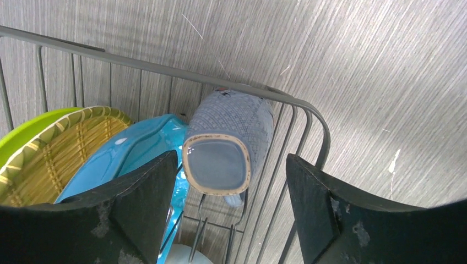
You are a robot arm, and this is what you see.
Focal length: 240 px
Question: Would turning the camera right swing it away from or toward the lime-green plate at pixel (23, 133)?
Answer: Away from.

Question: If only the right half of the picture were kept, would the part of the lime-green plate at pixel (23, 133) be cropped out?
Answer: Yes.

